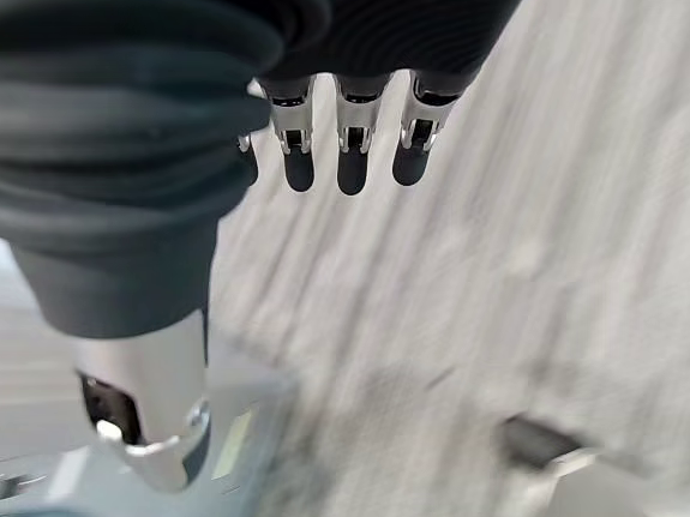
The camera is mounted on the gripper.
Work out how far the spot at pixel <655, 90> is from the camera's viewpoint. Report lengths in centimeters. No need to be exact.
Estimated at 60 cm.
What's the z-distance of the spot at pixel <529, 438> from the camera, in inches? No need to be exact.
Roughly 22 in from the viewpoint.
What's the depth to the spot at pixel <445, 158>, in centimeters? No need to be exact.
Around 71 cm.
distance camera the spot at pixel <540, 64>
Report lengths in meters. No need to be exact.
Depth: 0.68 m.
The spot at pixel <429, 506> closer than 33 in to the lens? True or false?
true
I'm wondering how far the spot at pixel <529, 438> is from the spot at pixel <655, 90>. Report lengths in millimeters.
~537 mm
